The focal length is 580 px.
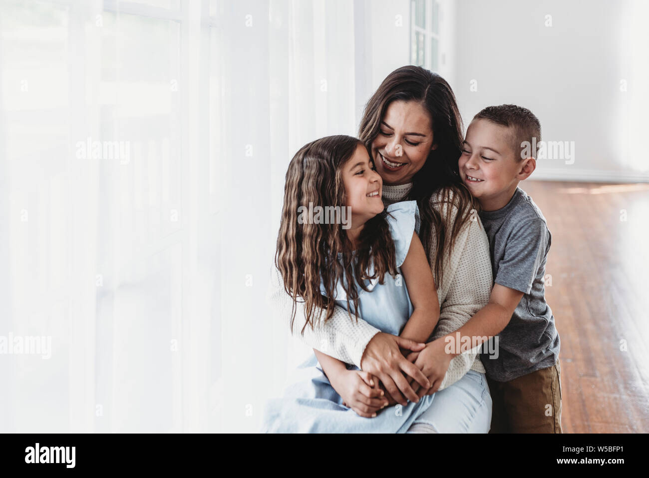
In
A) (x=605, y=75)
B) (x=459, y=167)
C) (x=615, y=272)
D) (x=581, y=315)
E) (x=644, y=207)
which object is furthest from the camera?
(x=605, y=75)

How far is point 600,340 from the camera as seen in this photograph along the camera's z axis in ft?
9.27

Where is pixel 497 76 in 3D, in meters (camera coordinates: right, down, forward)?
(1.92, -1.80, 6.42)

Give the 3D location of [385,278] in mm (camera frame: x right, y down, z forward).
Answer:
(121, 78, 1154)

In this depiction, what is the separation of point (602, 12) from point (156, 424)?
6.36m

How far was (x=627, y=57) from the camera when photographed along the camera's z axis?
19.8 ft

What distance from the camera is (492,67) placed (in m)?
6.45

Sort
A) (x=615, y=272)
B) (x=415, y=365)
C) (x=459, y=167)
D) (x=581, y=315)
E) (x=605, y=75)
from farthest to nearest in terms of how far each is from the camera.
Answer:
1. (x=605, y=75)
2. (x=615, y=272)
3. (x=581, y=315)
4. (x=459, y=167)
5. (x=415, y=365)

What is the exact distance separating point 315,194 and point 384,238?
0.55 ft

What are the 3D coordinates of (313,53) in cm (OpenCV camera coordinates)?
(-4, -58, 183)

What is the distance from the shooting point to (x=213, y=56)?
4.42ft

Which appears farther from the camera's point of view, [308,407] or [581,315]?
[581,315]

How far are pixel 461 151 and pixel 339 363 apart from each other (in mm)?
545

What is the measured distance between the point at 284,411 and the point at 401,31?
8.66ft

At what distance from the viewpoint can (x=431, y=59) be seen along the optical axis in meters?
5.15

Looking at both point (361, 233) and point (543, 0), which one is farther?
point (543, 0)

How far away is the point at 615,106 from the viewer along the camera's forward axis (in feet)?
20.0

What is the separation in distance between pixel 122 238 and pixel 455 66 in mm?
6124

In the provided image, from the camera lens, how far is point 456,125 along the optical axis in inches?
51.3

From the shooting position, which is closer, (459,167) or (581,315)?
(459,167)

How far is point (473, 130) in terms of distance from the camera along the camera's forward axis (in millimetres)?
1262

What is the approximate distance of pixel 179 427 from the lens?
1319 mm

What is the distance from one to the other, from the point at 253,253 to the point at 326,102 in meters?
0.77
